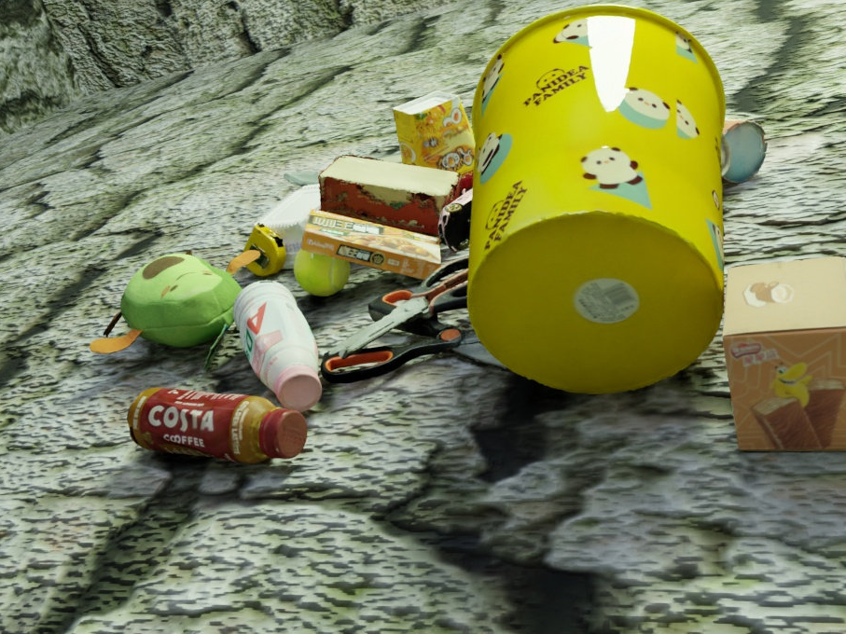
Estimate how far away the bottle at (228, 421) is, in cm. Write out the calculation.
Opposite edges: (127, 415), (306, 437)
Actual size ≈ 15.6 cm
Size in the image = √((306 − 127)² + (437 − 415)²) = 180 px
Focal length ≈ 860 px
Distance = focal length × actual size ÷ size in the image = 860 × 15.6 ÷ 180 = 74.5 cm
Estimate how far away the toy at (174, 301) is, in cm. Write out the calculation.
Opposite edges: (90, 349), (259, 252)
Actual size ≈ 22.7 cm
Size in the image = √((259 − 90)² + (349 − 252)²) = 195 px
Distance = focal length × actual size ÷ size in the image = 860 × 22.7 ÷ 195 = 100.1 cm
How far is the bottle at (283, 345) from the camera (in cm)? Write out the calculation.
Opposite edges: (249, 284), (311, 407)
Actual size ≈ 13.5 cm
Size in the image = √((311 − 249)² + (407 − 284)²) = 138 px
Distance = focal length × actual size ÷ size in the image = 860 × 13.5 ÷ 138 = 84.1 cm
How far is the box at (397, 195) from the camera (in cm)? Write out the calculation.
Opposite edges: (319, 174), (453, 199)
Actual size ≈ 16.9 cm
Size in the image = √((453 − 319)² + (199 − 174)²) = 136 px
Distance = focal length × actual size ÷ size in the image = 860 × 16.9 ÷ 136 = 106.9 cm
